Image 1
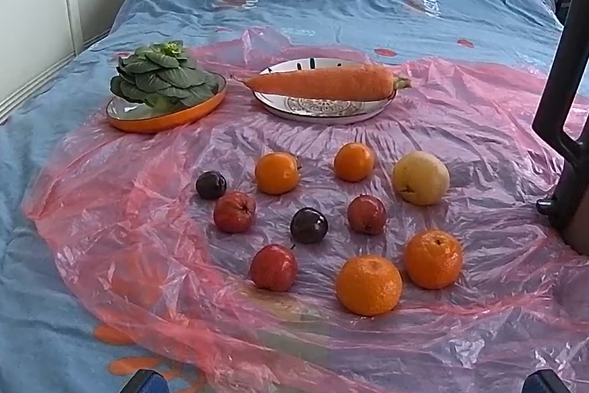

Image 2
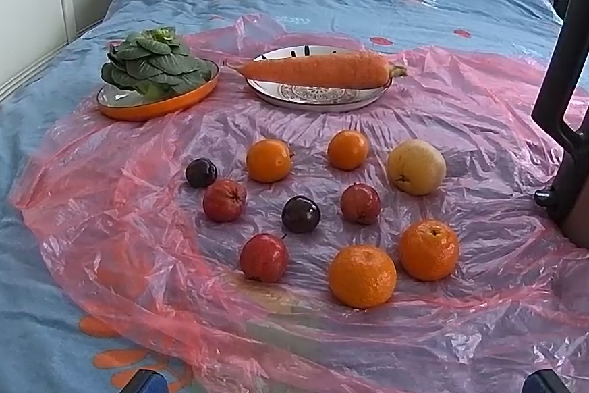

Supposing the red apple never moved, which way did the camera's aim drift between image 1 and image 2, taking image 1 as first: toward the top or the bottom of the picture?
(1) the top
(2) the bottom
(2)
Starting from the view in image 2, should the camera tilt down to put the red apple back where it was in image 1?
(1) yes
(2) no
(2)
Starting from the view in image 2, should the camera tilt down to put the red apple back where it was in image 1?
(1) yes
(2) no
(2)
